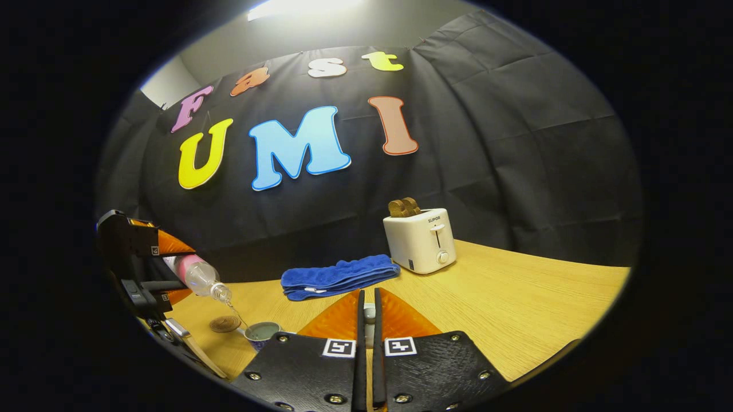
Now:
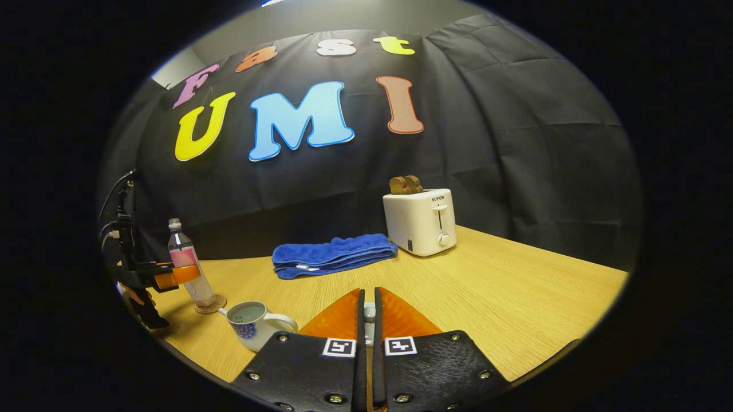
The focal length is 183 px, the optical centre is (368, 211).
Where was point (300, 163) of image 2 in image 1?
[301, 192]
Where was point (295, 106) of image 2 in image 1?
[292, 134]
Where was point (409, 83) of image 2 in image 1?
[400, 102]
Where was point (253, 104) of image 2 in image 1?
[251, 132]
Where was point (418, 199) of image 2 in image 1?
[416, 221]
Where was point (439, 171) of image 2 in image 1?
[436, 188]
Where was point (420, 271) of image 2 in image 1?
[421, 288]
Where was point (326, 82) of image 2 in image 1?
[320, 107]
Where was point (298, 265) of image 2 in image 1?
[306, 288]
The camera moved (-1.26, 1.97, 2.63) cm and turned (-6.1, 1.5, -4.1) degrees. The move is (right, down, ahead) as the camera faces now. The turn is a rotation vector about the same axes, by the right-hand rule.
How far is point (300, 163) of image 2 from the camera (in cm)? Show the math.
Match in image 1: (301, 192)
Lens distortion: too large to triangulate
Estimated depth ≈ 58.1 cm
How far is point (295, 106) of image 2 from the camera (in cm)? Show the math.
Match in image 1: (292, 134)
Lens distortion: too large to triangulate
Estimated depth ≈ 56.2 cm
